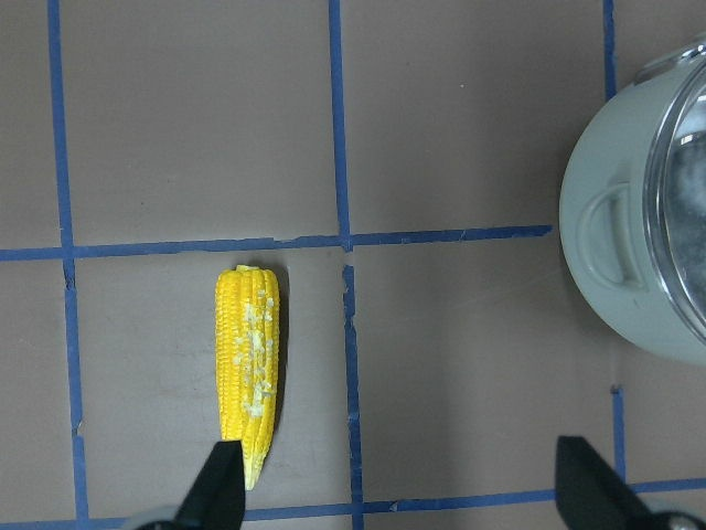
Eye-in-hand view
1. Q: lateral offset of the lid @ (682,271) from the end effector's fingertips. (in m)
0.199 m to the right.
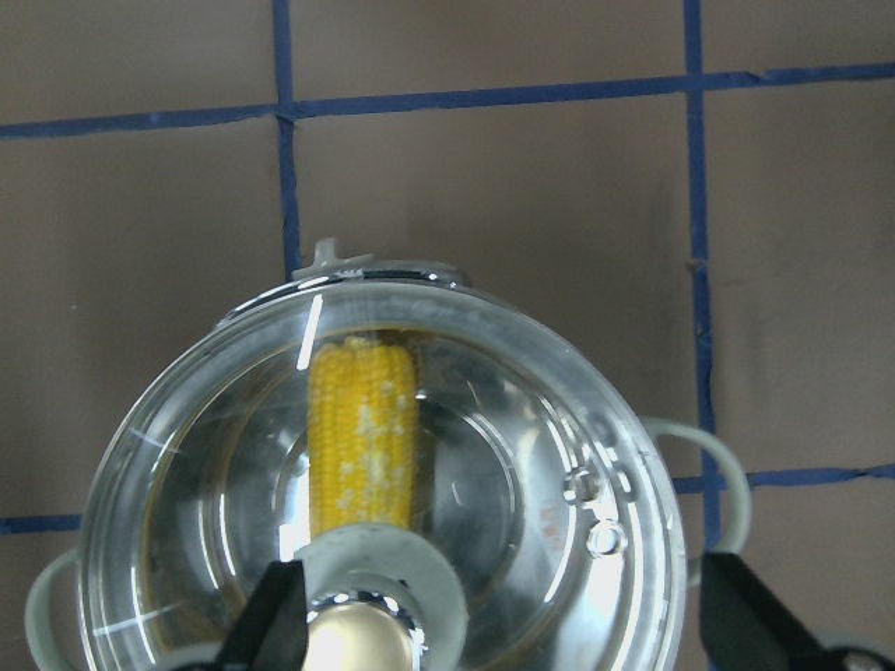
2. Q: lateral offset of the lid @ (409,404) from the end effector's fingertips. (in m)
0.032 m to the left.
